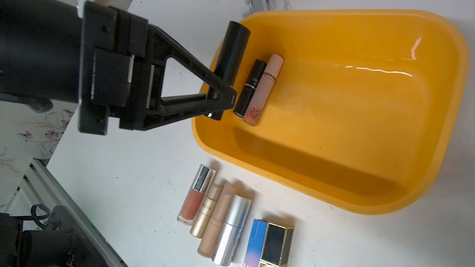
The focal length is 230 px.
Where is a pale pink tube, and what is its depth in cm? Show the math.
Location: (263, 89)
Endpoints: (248, 124), (278, 55)
Size in the image = √((278 - 248)² + (124 - 55)²) = 75 px
Actual size ≈ 9.1 cm
Depth = focal length · actual size / size in the image = 230 · 9.1 / 75 = 27.9 cm
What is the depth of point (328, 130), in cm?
25.7
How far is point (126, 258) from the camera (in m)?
0.340
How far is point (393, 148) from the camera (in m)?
0.224
